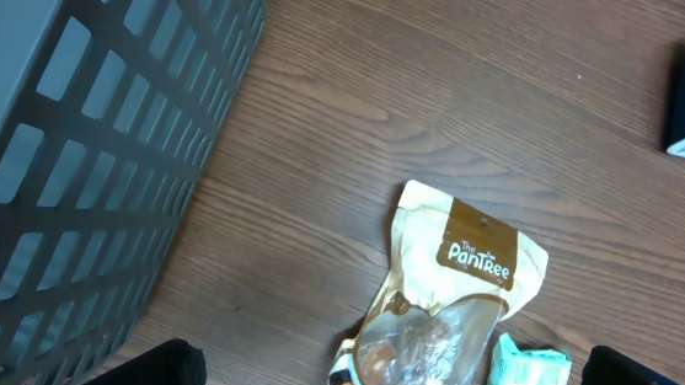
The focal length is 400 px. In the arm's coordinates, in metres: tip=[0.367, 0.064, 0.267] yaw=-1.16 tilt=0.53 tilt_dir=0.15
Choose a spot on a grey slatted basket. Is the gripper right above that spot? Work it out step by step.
Grey slatted basket: pixel (119, 75)
Spot straight below the gripper: (344, 274)
Offset right in the picture ≈ -0.103 m
Offset up in the picture ≈ 0.097 m
Picture right, in the arm's axes = (cos(yaw), sin(yaw)) = (cos(-1.16), sin(-1.16)) = (0.399, -0.917)
Picture up, in the arm's axes = (-sin(yaw), cos(yaw)) = (0.917, 0.399)
Move = offset right · picture right + offset up · picture up = -0.103 · (0.399, -0.917) + 0.097 · (0.917, 0.399) = (0.048, 0.133) m
Target = tip + move = (0.367, 0.064) + (0.048, 0.133) = (0.415, 0.197) m
Distance to move = √(0.048² + 0.133²) = 0.141 m
Lined up (within 0.02 m)? 0.141 ≥ 0.02, so no
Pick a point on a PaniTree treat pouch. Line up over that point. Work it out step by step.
PaniTree treat pouch: pixel (466, 272)
Spot straight below the gripper: (344, 274)
Offset right in the picture ≈ 0.099 m
Offset up in the picture ≈ 0.006 m
Picture right, in the arm's axes = (cos(yaw), sin(yaw)) = (cos(-1.16), sin(-1.16)) = (0.399, -0.917)
Picture up, in the arm's axes = (-sin(yaw), cos(yaw)) = (0.917, 0.399)
Move = offset right · picture right + offset up · picture up = 0.099 · (0.399, -0.917) + 0.006 · (0.917, 0.399) = (0.045, -0.088) m
Target = tip + move = (0.367, 0.064) + (0.045, -0.088) = (0.412, -0.024) m
Distance to move = √(0.045² + (-0.088)²) = 0.099 m
Lined up before moving (within 0.02 m)? 0.099 ≥ 0.02, so no
